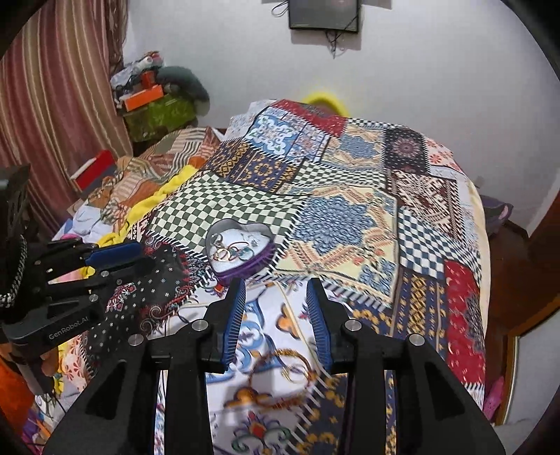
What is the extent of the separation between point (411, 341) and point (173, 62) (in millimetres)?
2031

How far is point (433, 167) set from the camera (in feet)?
1.56

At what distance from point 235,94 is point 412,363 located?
1.69 metres

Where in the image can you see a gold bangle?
(285, 371)

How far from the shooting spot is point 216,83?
130.1 centimetres

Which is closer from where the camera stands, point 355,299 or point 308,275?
point 355,299

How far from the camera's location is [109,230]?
0.59 metres

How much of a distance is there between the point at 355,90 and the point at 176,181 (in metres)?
1.14

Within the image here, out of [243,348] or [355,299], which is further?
[355,299]

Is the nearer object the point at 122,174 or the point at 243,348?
the point at 243,348

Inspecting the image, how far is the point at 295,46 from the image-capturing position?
3.079 ft

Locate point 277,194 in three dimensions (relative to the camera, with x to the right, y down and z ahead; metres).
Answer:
(0.008, -0.076, 0.438)

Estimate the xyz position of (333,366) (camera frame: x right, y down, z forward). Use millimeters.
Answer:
(21, 48, 64)

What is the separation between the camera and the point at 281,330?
20.7 centimetres

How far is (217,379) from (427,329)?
249mm

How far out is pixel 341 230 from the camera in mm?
323

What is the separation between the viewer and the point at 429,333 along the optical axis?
0.636 ft

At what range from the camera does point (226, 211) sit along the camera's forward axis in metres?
0.38
